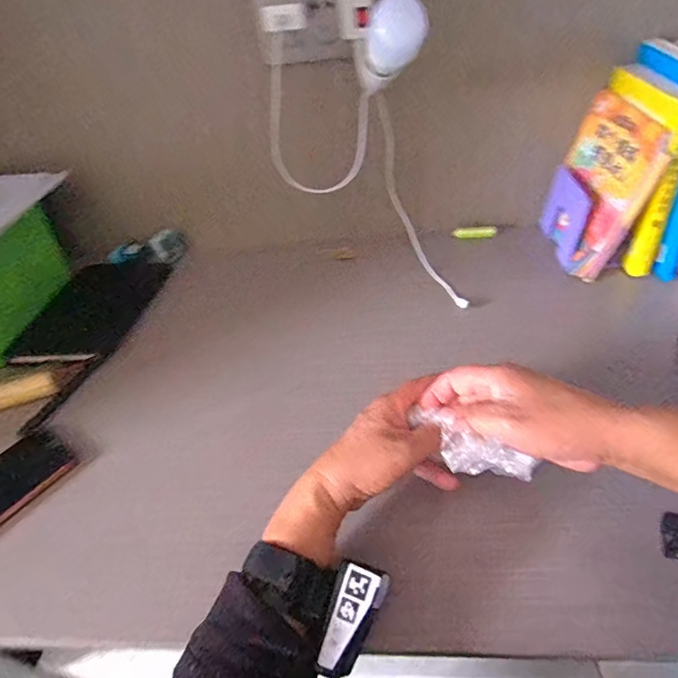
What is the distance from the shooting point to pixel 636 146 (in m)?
0.529

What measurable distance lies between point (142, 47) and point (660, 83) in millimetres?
654

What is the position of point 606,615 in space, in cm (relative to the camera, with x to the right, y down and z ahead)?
(20.2, 20.8, 34.6)

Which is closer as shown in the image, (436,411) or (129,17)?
(436,411)

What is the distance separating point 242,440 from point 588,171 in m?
0.556

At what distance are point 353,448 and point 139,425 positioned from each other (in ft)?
0.922

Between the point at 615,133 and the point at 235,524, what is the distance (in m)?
0.624

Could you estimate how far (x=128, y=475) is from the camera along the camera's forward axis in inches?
18.35

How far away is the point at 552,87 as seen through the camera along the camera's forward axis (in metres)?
0.616

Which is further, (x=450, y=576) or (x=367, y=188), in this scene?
(x=367, y=188)

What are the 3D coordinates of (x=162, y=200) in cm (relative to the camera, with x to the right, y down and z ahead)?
(-28.5, -22.4, 74.1)

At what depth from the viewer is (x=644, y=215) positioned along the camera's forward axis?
1.791 ft

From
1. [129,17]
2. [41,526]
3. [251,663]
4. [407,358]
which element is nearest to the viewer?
[251,663]

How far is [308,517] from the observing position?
33.0 centimetres

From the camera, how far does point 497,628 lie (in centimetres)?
34.4

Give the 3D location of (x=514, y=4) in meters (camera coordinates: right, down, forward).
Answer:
(0.215, -0.410, 0.562)

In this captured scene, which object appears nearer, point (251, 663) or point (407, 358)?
point (251, 663)

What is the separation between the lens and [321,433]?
482 mm

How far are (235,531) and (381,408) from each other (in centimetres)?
17.7

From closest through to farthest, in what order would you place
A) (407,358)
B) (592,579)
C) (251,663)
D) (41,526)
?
(251,663) < (592,579) < (41,526) < (407,358)

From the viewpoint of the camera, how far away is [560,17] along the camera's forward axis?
1.802 feet

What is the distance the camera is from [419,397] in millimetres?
381

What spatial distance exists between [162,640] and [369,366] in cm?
32.6
